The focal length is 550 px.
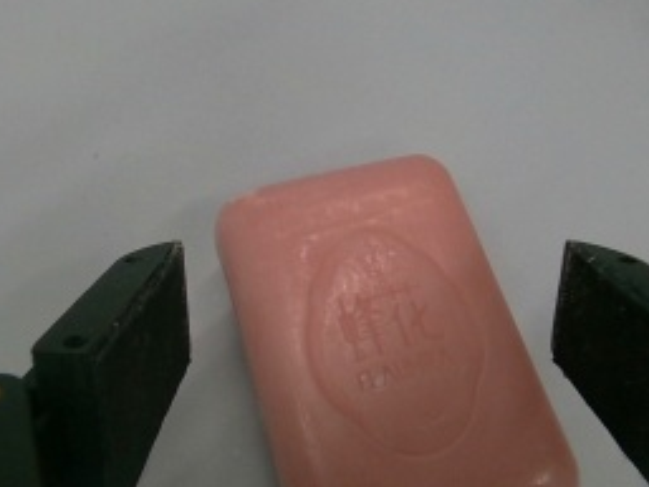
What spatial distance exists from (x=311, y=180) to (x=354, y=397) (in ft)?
0.15

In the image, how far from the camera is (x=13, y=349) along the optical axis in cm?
12.2

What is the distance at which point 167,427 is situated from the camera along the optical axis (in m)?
0.12

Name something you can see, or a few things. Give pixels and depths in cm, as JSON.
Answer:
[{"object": "soap", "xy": [397, 346], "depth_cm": 10.4}]

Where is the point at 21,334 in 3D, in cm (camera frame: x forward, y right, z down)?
(12.3, -6.9, 2.1)

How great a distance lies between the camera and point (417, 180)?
119 mm

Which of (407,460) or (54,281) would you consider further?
(54,281)

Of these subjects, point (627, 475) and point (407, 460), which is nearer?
point (407, 460)

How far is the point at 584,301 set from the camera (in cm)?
9.2

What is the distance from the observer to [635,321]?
8.0cm

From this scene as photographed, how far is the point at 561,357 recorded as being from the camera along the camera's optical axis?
9.9cm

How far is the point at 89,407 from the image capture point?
0.07 m

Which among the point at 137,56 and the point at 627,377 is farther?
the point at 137,56

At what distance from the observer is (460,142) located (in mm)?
155

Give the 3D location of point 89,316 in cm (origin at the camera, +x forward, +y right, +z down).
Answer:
(7.3, -3.1, 1.0)

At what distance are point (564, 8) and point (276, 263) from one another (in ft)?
0.45

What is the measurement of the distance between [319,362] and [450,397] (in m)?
0.03

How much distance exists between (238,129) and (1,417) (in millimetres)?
103
